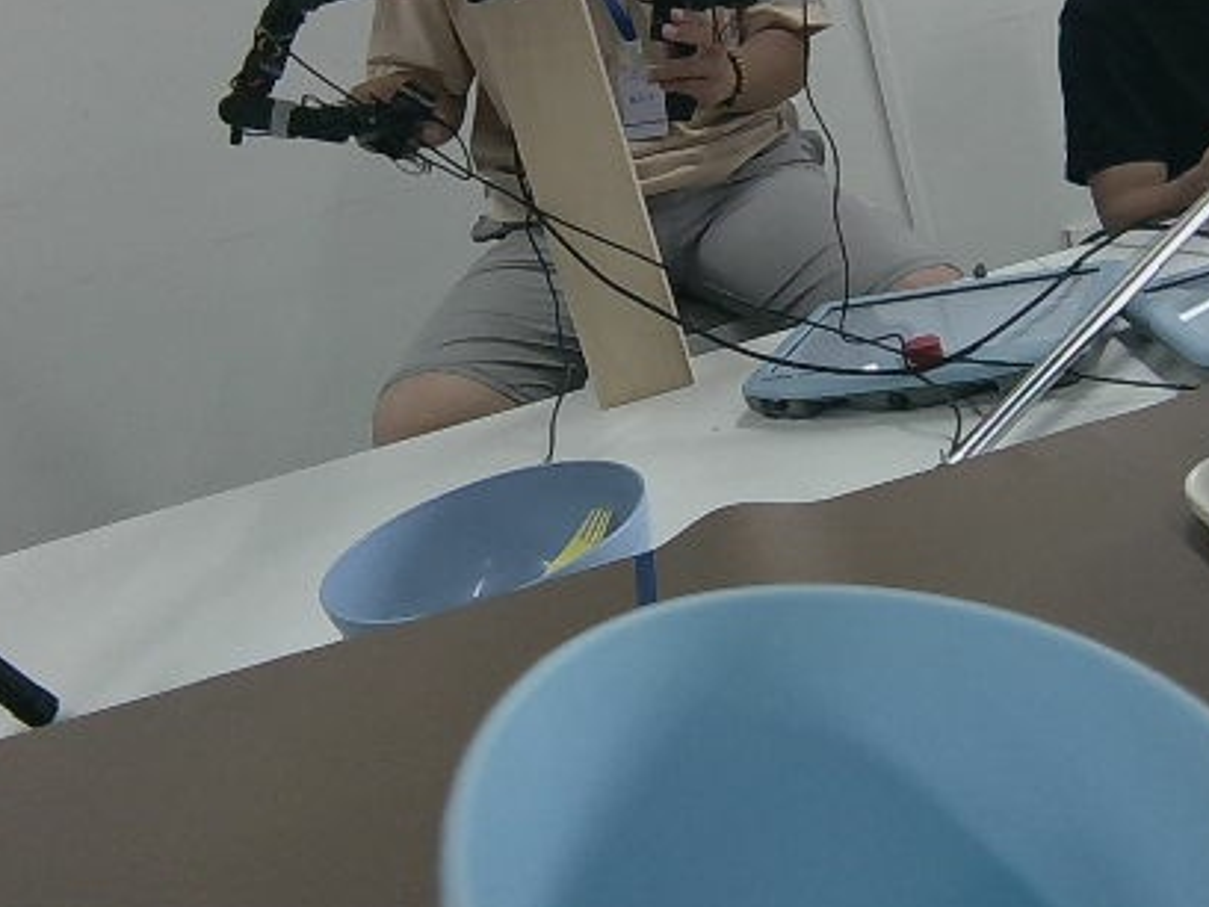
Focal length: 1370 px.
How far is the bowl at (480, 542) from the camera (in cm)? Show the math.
Actual span ≈ 19.5 cm
Edge pixels: (319, 587), (643, 492)
Span in pixels = sqrt((643 - 319)^2 + (587 - 492)^2) = 338 px
Depth = focal length * actual span / span in pixels = 1370 * 19.5 / 338 = 79.0 cm
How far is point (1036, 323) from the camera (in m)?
1.106
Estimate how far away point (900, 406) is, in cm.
108.5
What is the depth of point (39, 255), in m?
2.427
